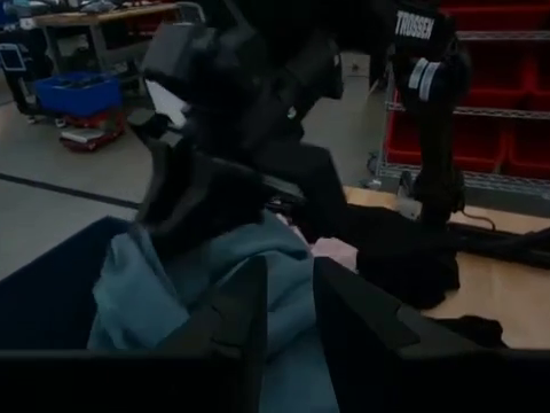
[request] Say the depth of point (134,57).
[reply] About 3.70 m
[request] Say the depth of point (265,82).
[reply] About 0.22 m
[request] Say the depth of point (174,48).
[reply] About 0.20 m
